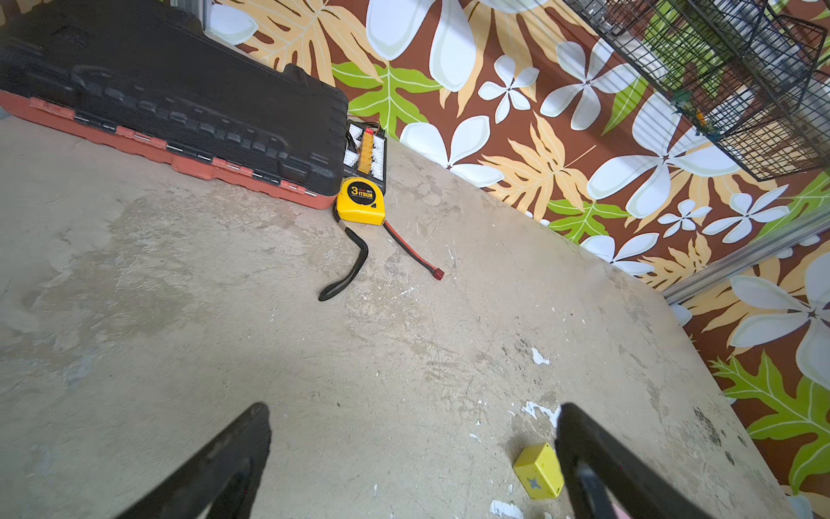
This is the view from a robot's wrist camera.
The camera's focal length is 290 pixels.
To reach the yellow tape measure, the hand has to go left.
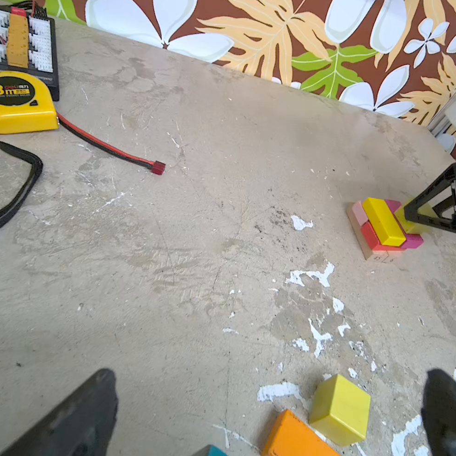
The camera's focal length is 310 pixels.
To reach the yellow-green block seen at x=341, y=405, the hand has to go right.
